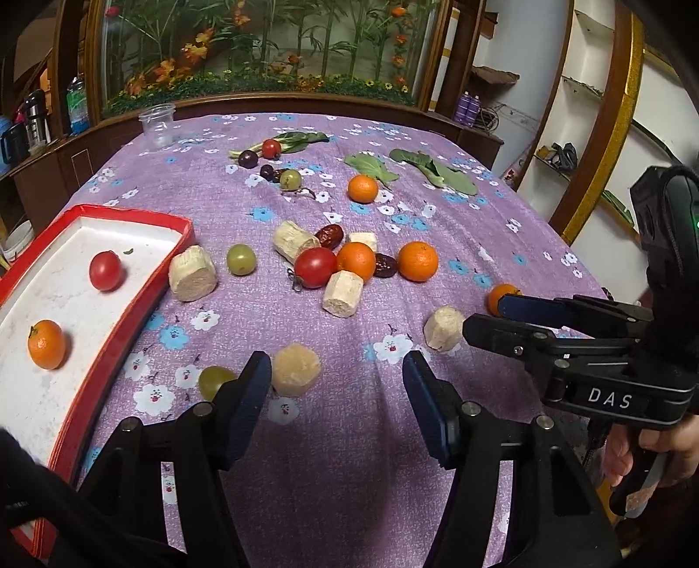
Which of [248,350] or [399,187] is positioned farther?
[399,187]

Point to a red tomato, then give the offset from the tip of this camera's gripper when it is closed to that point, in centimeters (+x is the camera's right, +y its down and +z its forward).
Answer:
[105, 271], offset (-17.6, -4.6, 1.9)

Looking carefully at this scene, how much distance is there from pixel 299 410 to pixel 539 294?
0.29 m

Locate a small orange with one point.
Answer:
(46, 344)

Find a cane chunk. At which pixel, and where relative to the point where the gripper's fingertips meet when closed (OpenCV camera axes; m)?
[295, 369], offset (-0.022, 0.011, 0.011)

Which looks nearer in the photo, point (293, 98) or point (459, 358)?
point (459, 358)

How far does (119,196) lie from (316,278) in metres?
0.32

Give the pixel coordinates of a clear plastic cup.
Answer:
[157, 124]

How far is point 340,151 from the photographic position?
16.90 inches

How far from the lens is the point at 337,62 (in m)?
1.04

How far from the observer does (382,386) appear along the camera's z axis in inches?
6.26

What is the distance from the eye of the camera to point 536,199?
1.13m

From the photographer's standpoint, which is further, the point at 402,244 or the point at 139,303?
the point at 402,244

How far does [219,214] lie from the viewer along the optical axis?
259 mm

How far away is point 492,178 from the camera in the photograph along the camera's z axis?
19.41 inches

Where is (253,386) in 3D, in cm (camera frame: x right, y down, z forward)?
(-3.1, 3.7, 9.1)

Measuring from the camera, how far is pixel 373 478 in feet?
0.39

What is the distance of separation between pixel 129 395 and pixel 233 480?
85 millimetres

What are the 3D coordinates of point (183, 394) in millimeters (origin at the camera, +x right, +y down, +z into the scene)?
(-91, 65, 134)

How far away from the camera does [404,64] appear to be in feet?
3.59

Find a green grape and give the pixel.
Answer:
(214, 381)

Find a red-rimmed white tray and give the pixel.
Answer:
(144, 279)

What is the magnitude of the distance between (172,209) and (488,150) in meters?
1.79
